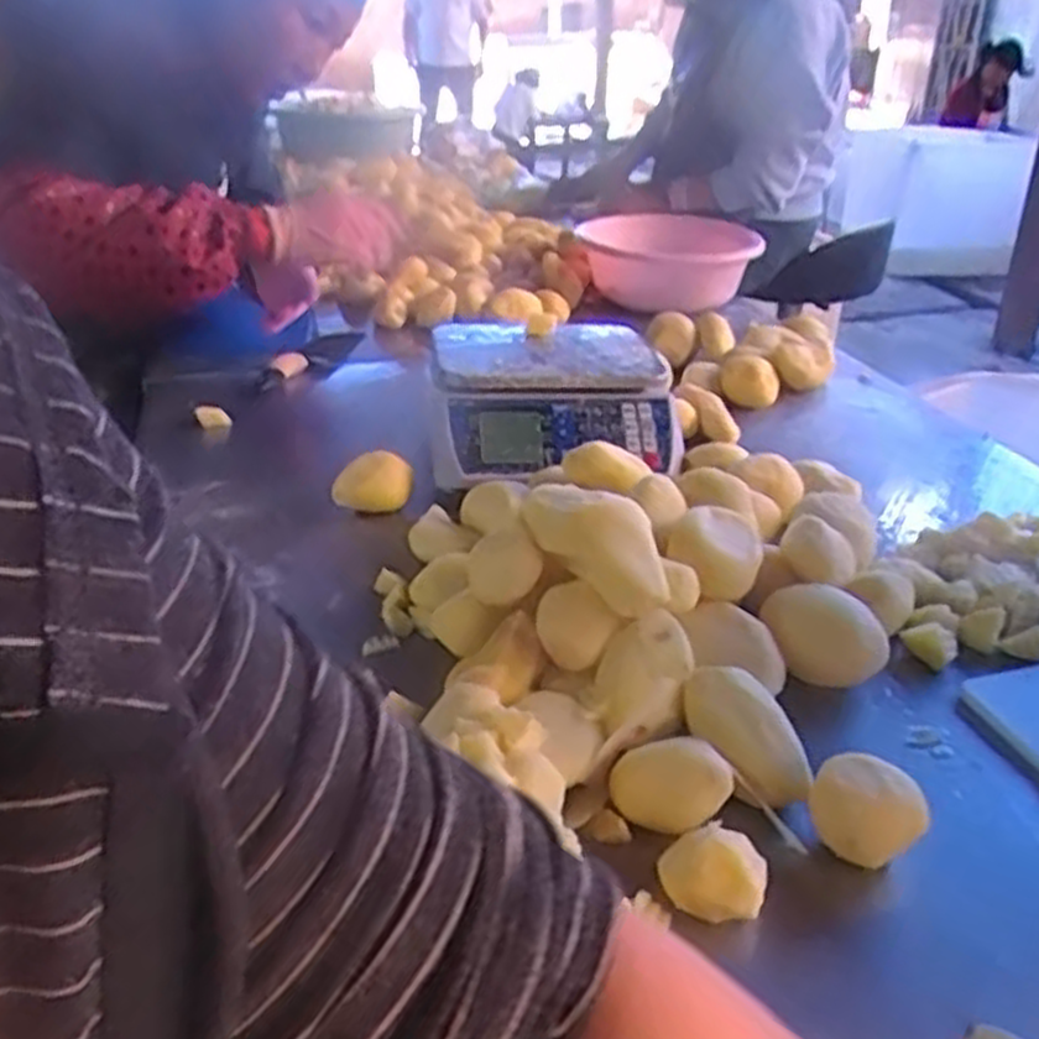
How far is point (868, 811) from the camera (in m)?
0.52
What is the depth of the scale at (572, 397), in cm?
95.1
